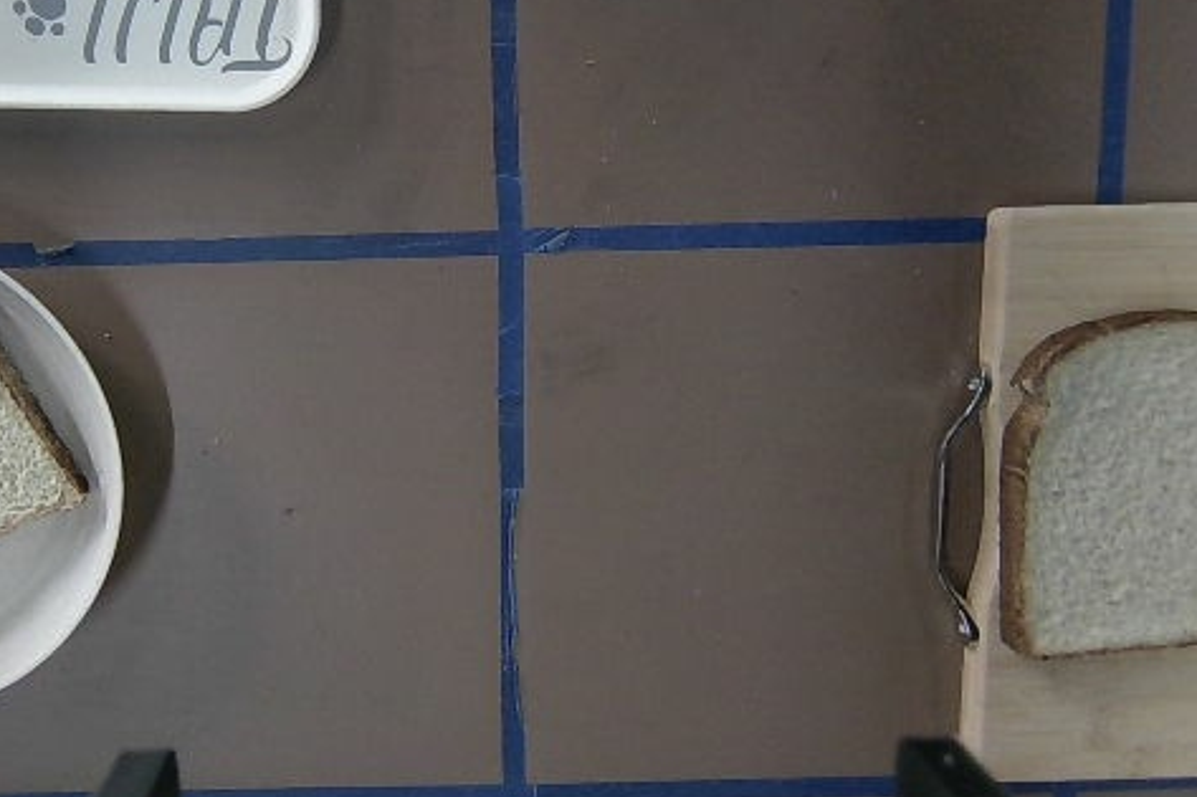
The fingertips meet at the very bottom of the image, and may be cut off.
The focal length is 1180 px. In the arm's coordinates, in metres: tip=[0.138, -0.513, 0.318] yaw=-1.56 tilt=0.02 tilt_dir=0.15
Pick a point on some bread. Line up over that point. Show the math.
Bread: pixel (1127, 433)
Where the gripper would land: (477, 415)
Gap right in the image ~ 0.251 m
Gap up in the image ~ -0.009 m
Image right, in the arm's axes = (cos(yaw), sin(yaw)) = (cos(-1.56), sin(-1.56)) = (0.011, -1.000)
Image up, in the arm's axes = (-sin(yaw), cos(yaw)) = (1.000, 0.011)
Move = gap right * image right + gap up * image up = 0.251 * (0.011, -1.000) + (-0.009) * (1.000, 0.011) = (-0.006, -0.251) m
Goal = tip + move = (0.138, -0.513) + (-0.006, -0.251) = (0.132, -0.764) m
Length of the move = sqrt((-0.006)**2 + (-0.251)**2) = 0.251 m
Lined up before the move (within 0.02 m)? 0.251 >= 0.02, so no
